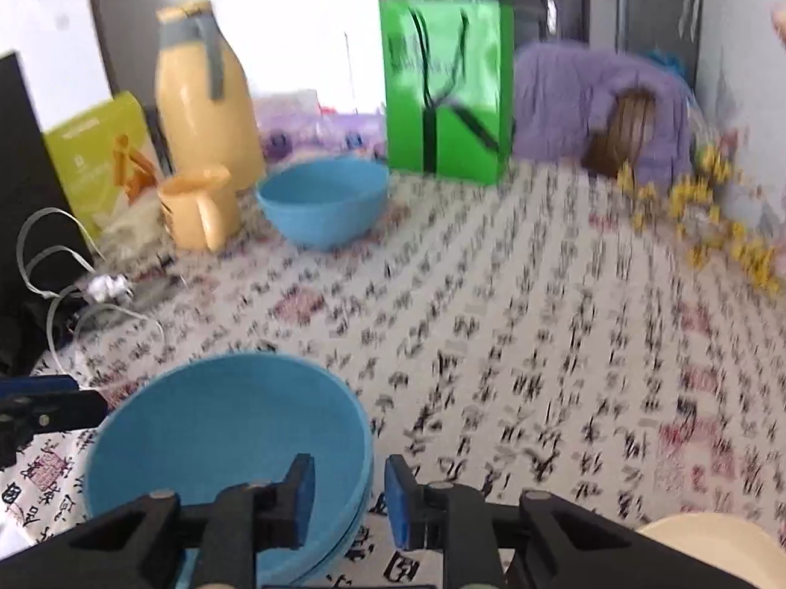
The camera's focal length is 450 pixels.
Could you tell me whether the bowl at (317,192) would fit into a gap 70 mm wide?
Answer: no
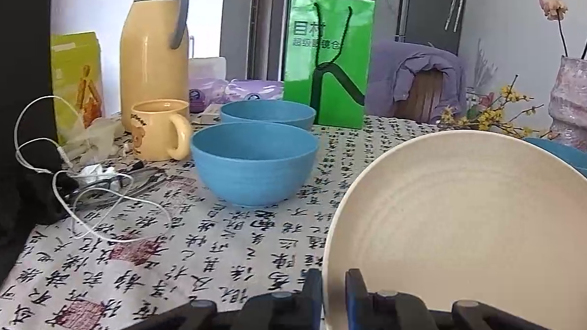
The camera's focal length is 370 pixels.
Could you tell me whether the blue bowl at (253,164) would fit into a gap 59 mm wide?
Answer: no
